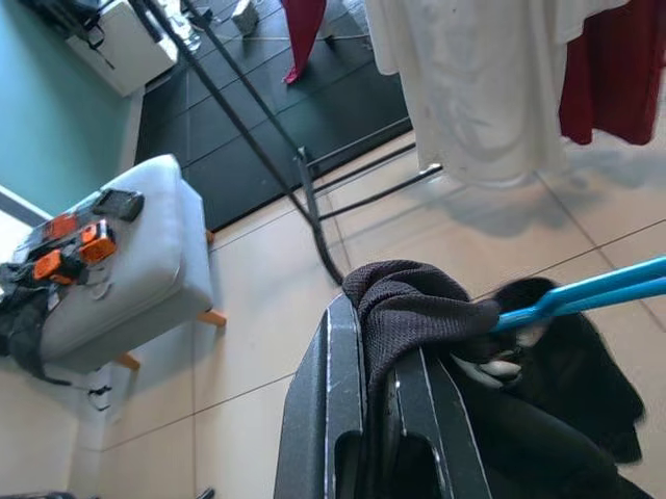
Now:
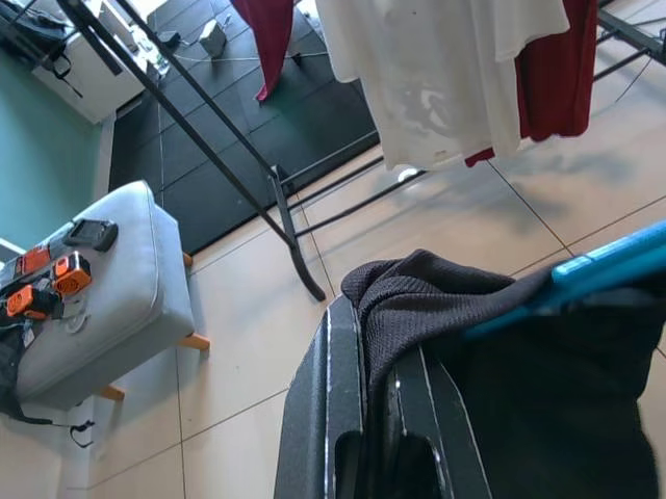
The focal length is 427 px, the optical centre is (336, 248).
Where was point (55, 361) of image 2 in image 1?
[78, 325]
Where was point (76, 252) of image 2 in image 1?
[103, 220]
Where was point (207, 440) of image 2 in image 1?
[219, 414]
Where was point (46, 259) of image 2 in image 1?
[73, 226]
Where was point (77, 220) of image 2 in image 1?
[105, 190]
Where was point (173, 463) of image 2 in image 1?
[184, 434]
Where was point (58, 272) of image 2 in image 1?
[85, 239]
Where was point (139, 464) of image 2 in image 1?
[152, 432]
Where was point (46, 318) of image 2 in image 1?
[71, 283]
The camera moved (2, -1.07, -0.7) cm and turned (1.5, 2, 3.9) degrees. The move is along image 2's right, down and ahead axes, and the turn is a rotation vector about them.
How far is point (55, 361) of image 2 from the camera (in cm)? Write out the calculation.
In image 1: (78, 325)
Lens distortion: small
With the camera's turn undone = (78, 325) rotated by (-1.5, -2, -3.9) degrees = (62, 357)
Parallax in x = 62 − 55 = 7 px, too small to triangulate
Depth ≈ 99.1 cm
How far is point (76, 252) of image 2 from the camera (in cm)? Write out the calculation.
In image 1: (103, 220)
Lens distortion: small
With the camera's turn undone = (103, 220) rotated by (-1.5, -2, -3.9) degrees = (82, 247)
Parallax in x = 82 − 76 = 6 px, too small to triangulate
Depth ≈ 106.7 cm
